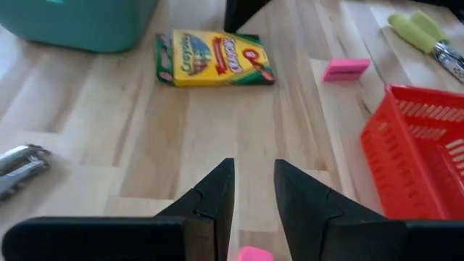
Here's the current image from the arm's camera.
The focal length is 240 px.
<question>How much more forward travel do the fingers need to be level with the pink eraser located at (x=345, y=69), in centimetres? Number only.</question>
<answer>19.2</answer>
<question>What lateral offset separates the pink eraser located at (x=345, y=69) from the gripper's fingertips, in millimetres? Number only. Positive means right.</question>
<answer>+123</answer>
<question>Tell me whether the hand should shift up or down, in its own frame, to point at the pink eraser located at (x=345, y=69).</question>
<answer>up</answer>
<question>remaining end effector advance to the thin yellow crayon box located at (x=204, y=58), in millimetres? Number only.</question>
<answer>176</answer>
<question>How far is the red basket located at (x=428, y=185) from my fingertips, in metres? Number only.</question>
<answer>0.124</answer>
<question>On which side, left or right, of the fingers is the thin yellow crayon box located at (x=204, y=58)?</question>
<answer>left</answer>
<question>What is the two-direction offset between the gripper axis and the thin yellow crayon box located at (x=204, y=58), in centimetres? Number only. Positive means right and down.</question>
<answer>[-4.4, -4.4]</answer>
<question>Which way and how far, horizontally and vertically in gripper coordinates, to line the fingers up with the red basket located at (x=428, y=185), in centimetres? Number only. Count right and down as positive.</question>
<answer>[+11.6, +2.9]</answer>
